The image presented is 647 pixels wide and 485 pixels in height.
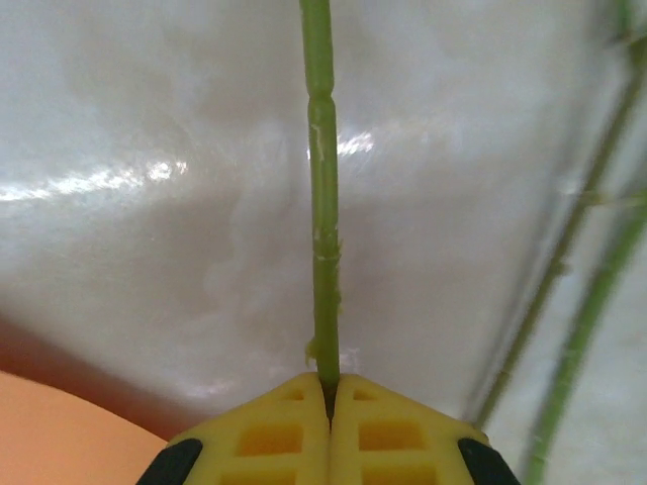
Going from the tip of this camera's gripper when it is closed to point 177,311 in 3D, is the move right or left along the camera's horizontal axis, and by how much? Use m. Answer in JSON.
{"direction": "left", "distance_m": 0.035}

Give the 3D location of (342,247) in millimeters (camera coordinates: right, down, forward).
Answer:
(4, 0, 94)

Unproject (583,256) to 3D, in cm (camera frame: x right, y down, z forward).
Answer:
(7.2, 0.3, 10.9)

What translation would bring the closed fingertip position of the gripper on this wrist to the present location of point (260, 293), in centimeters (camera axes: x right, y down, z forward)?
(-1.6, -2.4, 0.1)

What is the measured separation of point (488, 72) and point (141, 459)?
126mm

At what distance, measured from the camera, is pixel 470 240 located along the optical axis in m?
0.100

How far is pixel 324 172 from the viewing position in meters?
0.085

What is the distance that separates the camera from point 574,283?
0.367 feet

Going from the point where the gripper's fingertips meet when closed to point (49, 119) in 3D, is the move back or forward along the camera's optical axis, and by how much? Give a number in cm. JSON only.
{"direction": "back", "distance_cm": 2.0}

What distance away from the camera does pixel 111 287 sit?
8.7 cm

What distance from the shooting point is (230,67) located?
76mm

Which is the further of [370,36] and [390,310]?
[390,310]

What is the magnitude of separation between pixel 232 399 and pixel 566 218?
0.327 ft

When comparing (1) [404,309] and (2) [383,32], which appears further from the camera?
(1) [404,309]

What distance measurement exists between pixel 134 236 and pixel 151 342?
0.087 feet

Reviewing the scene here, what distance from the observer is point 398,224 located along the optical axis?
95mm

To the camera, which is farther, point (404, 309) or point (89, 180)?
point (404, 309)

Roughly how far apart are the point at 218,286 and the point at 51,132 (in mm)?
45

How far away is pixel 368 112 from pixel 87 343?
0.082 metres

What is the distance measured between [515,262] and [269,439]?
76mm

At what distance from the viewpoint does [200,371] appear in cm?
9.9

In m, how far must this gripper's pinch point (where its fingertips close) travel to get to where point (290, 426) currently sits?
0.024

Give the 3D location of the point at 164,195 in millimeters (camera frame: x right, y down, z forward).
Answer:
(-33, -11, 82)

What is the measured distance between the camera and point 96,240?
3.27 inches

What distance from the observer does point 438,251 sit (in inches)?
3.92
